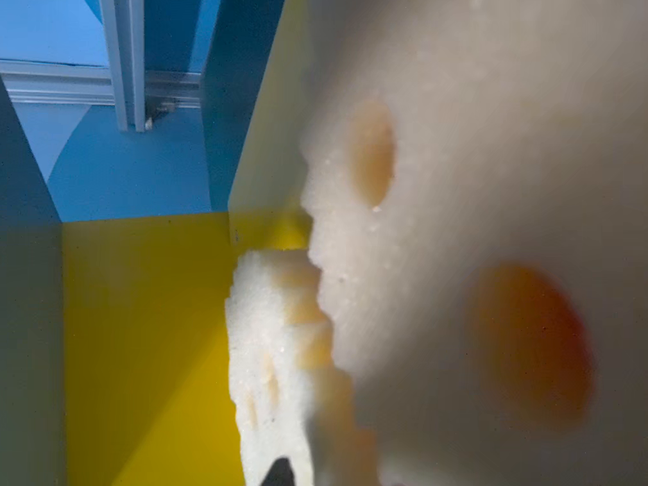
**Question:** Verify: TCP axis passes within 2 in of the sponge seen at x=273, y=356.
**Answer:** Yes.

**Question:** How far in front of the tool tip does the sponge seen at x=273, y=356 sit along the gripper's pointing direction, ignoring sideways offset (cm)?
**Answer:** 3 cm.

